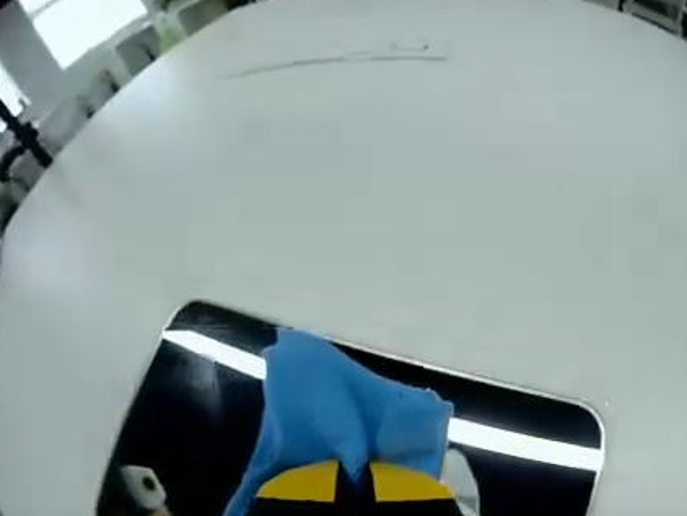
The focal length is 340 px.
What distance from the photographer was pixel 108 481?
12.9 centimetres

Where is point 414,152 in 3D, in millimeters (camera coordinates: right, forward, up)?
(47, 222, 72)

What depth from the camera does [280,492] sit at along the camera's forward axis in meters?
0.08

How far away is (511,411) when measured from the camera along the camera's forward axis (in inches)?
4.53

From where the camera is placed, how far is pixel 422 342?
14.6cm

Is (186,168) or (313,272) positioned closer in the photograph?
(313,272)

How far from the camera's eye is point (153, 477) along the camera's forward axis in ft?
0.42

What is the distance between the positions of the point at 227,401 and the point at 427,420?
0.10 metres

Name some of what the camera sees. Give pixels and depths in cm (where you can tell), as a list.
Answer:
- blue cleaning cloth (328, 407): 11.0 cm
- dark rectangular mirror (197, 407)
- white round table (450, 188): 19.6 cm

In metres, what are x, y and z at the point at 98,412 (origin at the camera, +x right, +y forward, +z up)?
(-0.156, 0.160, -0.091)

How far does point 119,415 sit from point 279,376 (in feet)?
0.40

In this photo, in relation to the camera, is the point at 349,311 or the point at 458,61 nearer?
the point at 349,311

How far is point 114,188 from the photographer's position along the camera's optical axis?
12.32 inches

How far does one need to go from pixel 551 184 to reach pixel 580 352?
0.11m

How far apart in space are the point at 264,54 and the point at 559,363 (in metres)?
0.50

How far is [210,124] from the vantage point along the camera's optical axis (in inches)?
12.77

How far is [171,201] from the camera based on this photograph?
0.849ft

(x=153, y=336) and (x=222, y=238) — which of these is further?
(x=222, y=238)
